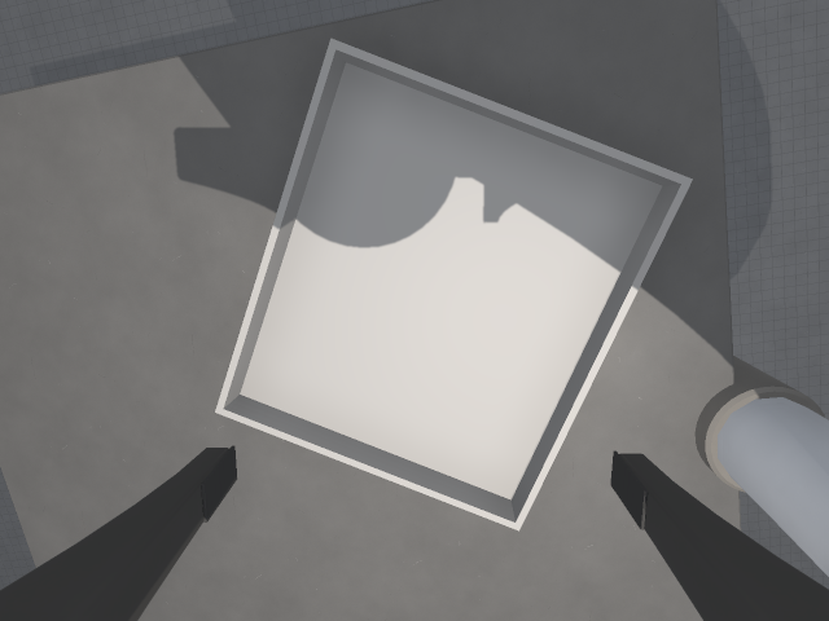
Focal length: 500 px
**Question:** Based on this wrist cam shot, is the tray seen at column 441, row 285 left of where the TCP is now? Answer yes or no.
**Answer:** No.

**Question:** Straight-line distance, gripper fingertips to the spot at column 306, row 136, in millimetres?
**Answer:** Approximately 284 mm.

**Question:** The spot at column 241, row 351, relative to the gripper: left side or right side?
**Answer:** Left.

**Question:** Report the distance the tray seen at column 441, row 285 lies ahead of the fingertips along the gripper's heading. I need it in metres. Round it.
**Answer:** Approximately 0.27 m.

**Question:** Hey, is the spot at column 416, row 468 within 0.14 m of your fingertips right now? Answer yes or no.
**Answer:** No.

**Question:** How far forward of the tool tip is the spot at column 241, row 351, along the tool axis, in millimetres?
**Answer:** Approximately 251 mm.

